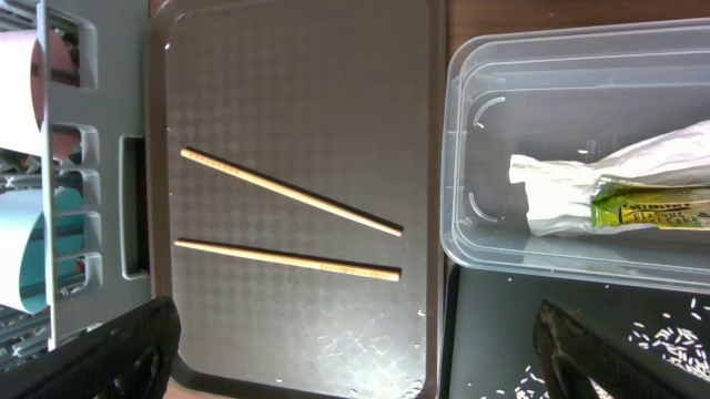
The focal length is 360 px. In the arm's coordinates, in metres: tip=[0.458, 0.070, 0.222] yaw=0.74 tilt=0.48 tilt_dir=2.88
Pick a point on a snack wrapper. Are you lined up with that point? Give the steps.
Snack wrapper: pixel (632, 194)
Going straight down, the gripper lands at: (422, 232)
Gap right in the image ≈ 0.143 m
Gap up in the image ≈ 0.035 m
Image right, in the arm's axes = (cos(yaw), sin(yaw)) = (cos(0.74), sin(0.74)) = (0.738, 0.674)
Image up, in the arm's axes = (-sin(yaw), cos(yaw)) = (-0.674, 0.738)
Move = gap right × image right + gap up × image up = 0.143 × (0.738, 0.674) + 0.035 × (-0.674, 0.738) = (0.082, 0.122) m
New position = tip + move = (0.458, 0.070) + (0.082, 0.122) = (0.540, 0.192) m
Distance to move = √(0.082² + 0.122²) = 0.147 m
Lined up (within 0.02 m)? 0.147 ≥ 0.02, so no
